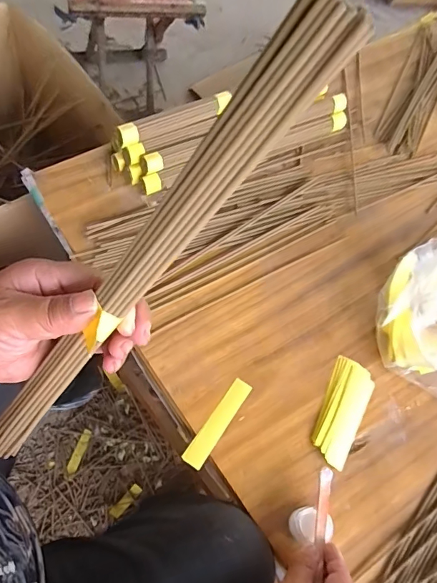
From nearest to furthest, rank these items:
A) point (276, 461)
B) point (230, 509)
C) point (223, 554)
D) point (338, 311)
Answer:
point (223, 554)
point (230, 509)
point (276, 461)
point (338, 311)

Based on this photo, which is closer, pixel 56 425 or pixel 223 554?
pixel 223 554

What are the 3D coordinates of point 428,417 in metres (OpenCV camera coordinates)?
(0.234, 0.149, 0.498)

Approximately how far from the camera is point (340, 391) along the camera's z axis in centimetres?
49.0

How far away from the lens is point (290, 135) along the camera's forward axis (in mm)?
666

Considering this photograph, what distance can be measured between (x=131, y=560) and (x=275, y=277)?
0.37m

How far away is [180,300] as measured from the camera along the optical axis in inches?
20.03

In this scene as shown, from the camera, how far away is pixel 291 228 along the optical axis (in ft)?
1.97

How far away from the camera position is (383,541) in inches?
16.06

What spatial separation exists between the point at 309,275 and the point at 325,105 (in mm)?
264

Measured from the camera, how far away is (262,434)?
44.3cm

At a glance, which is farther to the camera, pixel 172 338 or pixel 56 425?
pixel 56 425

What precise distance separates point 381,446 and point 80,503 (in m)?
0.56

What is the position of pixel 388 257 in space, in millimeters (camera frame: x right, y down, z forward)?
(214, -30, 615)

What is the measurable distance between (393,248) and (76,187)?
16.60 inches

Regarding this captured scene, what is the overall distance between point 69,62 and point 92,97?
104 millimetres

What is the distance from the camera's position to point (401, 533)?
415mm

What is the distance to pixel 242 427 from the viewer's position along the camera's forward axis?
44.2 cm

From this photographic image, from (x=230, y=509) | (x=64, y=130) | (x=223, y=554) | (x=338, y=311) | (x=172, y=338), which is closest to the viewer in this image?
(x=223, y=554)

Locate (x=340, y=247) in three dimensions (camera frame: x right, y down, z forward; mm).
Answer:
(151, -45, 604)

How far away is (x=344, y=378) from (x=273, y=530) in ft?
0.63

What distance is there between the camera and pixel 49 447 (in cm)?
75.7

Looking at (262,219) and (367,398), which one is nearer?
(367,398)
